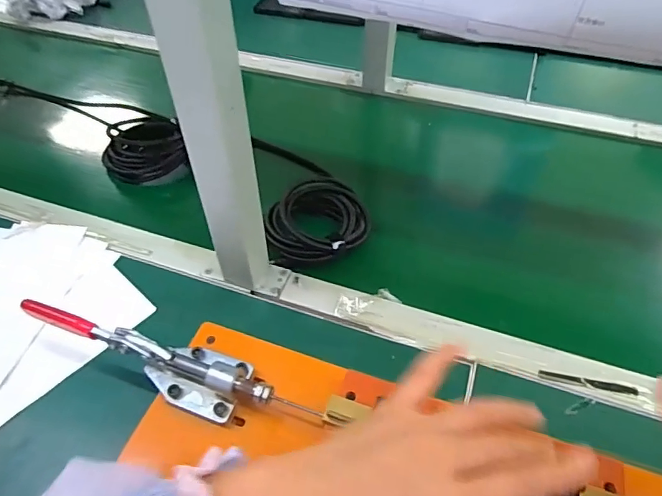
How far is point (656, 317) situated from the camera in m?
1.633

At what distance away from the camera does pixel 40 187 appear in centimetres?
222.6

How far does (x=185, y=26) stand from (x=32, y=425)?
1.241 ft

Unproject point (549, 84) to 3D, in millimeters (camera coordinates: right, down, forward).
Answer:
(419, -314, 908)

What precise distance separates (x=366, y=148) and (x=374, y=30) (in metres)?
0.198

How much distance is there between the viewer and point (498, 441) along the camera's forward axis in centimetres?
26.5

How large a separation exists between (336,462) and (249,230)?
0.264m

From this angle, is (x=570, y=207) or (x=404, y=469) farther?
(x=570, y=207)

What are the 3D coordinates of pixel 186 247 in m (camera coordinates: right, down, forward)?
(-0.171, 0.000, 0.563)

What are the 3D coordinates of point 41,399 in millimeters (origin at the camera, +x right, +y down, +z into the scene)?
(-276, 144, 452)

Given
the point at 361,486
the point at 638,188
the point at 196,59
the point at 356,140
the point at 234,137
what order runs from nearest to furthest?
the point at 361,486, the point at 196,59, the point at 234,137, the point at 356,140, the point at 638,188

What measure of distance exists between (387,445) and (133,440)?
0.200 meters

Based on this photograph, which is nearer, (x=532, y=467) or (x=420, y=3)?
(x=532, y=467)

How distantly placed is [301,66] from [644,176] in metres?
1.314

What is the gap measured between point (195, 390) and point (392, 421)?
168 millimetres

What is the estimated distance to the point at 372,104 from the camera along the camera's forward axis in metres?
0.810

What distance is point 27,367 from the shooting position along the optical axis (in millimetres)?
478

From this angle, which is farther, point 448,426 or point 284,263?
point 284,263

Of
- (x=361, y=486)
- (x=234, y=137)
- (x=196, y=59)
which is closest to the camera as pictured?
(x=361, y=486)

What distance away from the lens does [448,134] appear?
5.473 feet

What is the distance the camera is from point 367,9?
30.4 cm

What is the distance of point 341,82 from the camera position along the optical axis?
2.657 feet

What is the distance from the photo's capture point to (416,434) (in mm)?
266
